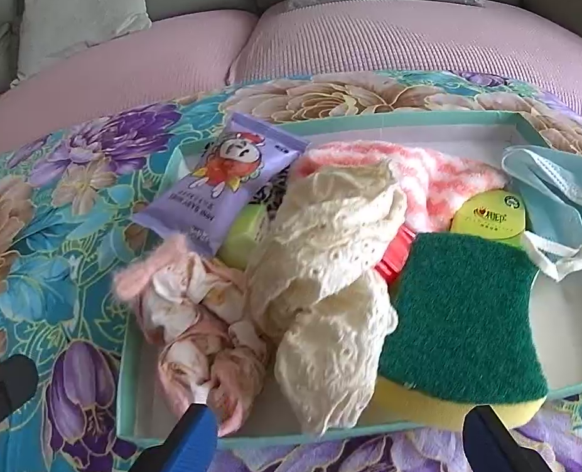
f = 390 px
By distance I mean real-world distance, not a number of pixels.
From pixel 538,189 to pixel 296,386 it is 19.6 centimeters.
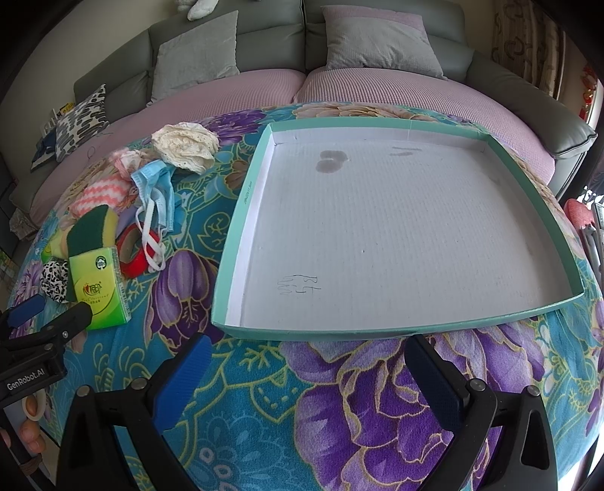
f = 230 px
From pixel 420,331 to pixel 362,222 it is 9.7 centimeters.
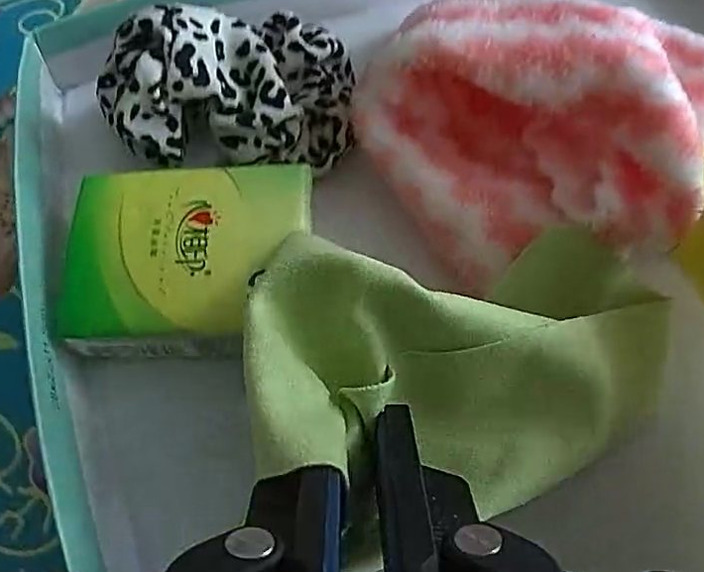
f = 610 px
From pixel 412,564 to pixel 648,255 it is 10.7 centimeters.
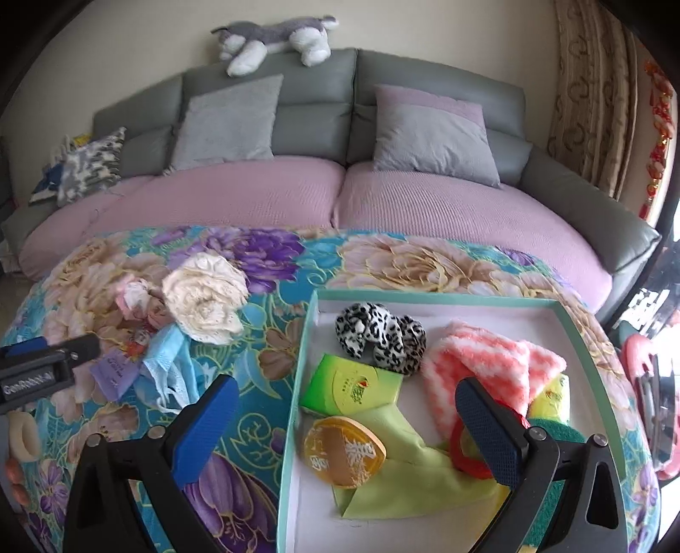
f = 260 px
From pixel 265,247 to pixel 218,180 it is 38.6 centimeters.
